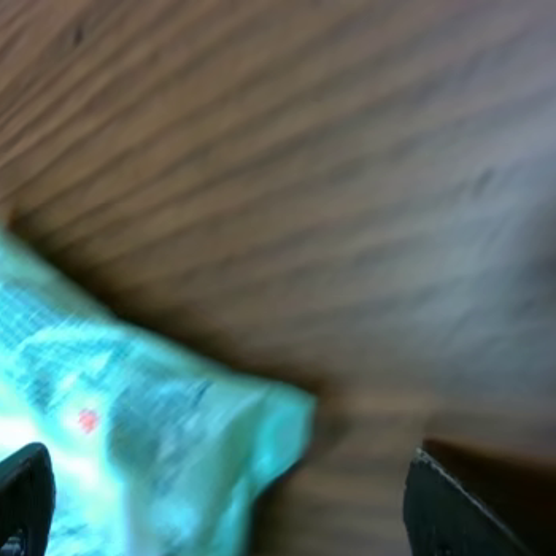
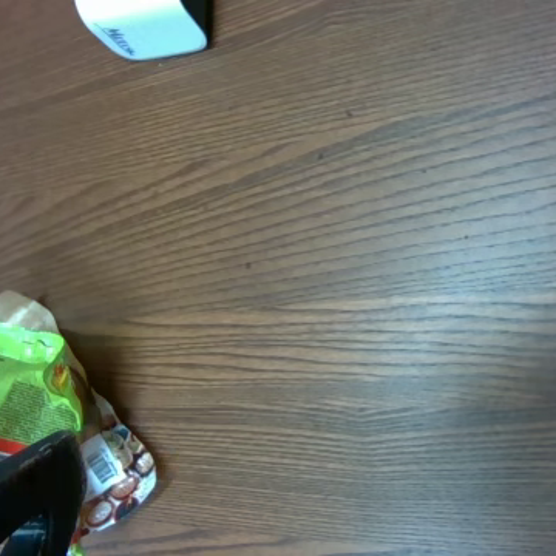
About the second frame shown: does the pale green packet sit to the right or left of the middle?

left

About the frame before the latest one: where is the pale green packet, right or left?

left

